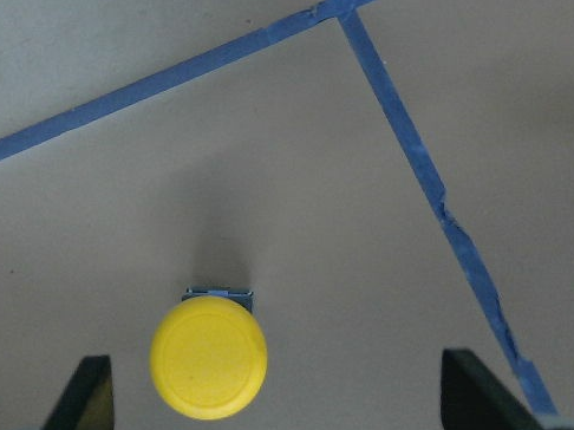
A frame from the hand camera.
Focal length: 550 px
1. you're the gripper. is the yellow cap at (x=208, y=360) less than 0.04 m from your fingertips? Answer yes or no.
Yes
